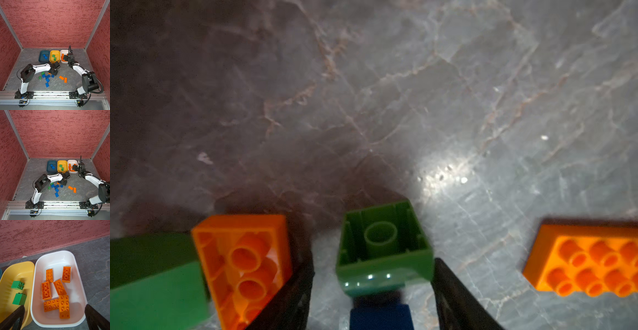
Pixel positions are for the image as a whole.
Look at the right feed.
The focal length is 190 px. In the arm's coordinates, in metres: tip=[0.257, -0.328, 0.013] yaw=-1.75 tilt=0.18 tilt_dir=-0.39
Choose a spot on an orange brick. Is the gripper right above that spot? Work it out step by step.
Orange brick: pixel (244, 262)
Going straight down, the gripper lands at: (370, 264)
Offset right in the image ~ -0.054 m
Offset up in the image ~ 0.015 m
Image right, in the arm's axes = (cos(yaw), sin(yaw)) = (cos(-1.75), sin(-1.75)) = (-0.178, -0.984)
Image up, in the arm's axes = (-sin(yaw), cos(yaw)) = (0.984, -0.178)
Move = offset right * image right + offset up * image up = -0.054 * (-0.178, -0.984) + 0.015 * (0.984, -0.178) = (0.024, 0.050) m
New position = tip + move = (0.257, -0.328) + (0.024, 0.050) = (0.281, -0.278) m
Distance to move = sqrt(0.024**2 + 0.050**2) = 0.055 m
Lined up (within 0.02 m)? 0.055 >= 0.02, so no
